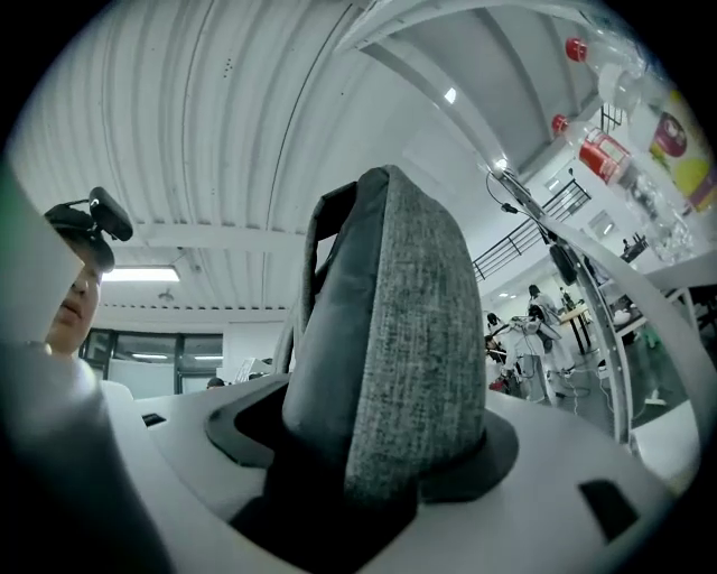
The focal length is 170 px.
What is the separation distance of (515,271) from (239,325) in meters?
6.790

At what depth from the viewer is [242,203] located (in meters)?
1.187

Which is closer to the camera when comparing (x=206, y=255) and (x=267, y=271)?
(x=206, y=255)

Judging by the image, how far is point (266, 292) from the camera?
2.460 metres

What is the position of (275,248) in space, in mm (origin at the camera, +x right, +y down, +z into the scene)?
(-881, -432, 1666)

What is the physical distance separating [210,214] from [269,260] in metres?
0.862

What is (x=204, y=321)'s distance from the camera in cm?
228.1

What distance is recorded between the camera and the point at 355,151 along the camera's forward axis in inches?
41.19

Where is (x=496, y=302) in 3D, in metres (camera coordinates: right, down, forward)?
(4.306, 0.405, 4.420)

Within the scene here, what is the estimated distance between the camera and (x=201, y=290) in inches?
76.62

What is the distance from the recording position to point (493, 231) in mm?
4076

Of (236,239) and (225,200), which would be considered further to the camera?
(236,239)

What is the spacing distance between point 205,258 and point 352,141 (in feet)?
6.265

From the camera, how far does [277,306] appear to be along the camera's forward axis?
9.686ft

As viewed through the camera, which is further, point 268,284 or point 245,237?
point 268,284

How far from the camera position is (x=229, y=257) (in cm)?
164.9

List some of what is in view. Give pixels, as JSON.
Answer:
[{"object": "fabric", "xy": [403, 338]}]

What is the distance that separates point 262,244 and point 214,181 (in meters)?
0.756
